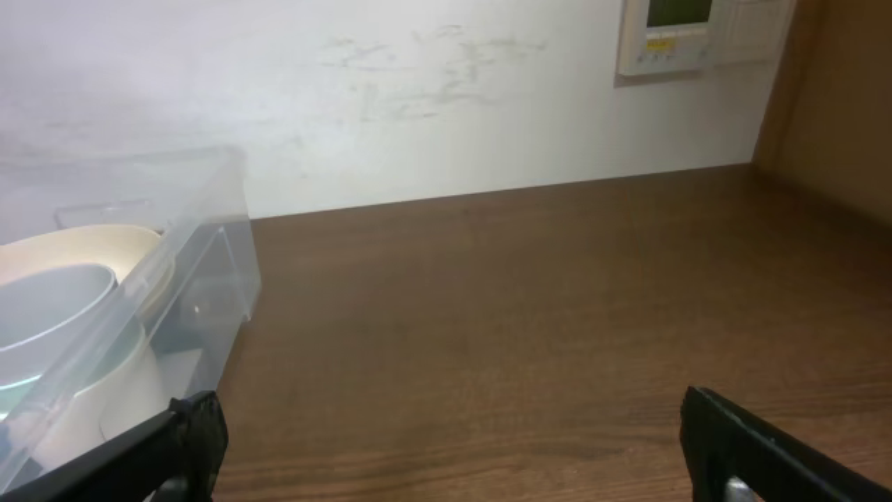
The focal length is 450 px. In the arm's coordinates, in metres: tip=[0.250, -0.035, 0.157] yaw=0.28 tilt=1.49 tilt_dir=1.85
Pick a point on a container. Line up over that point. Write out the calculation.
Container: pixel (144, 354)
Spot straight below the gripper: below the picture
Offset right in the picture ≈ -0.152 m
Offset up in the picture ≈ 0.102 m
Picture right, in the arm's axes = (cos(yaw), sin(yaw)) = (cos(0.28), sin(0.28)) = (0.961, 0.276)
Picture up, in the arm's axes = (-sin(yaw), cos(yaw)) = (-0.276, 0.961)
Move = offset right × picture right + offset up × picture up = -0.152 × (0.961, 0.276) + 0.102 × (-0.276, 0.961) = (-0.174, 0.056) m
New position = tip + move = (0.250, -0.035) + (-0.174, 0.056) = (0.076, 0.021) m
Distance to move = √((-0.174)² + 0.056²) = 0.183 m
Lined up before moving (within 0.02 m)? 0.183 ≥ 0.02, so no
